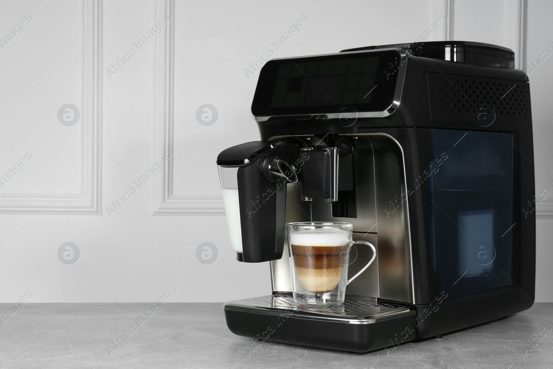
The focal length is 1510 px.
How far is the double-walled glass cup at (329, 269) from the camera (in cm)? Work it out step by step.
Endpoints: (289, 254), (376, 254)
Physical size ~ 10.6 cm
Apparent size = 376 - 289 = 87 px
Distance = focal length * physical size / apparent size = 1510 * 10.6 / 87 = 184.0 cm
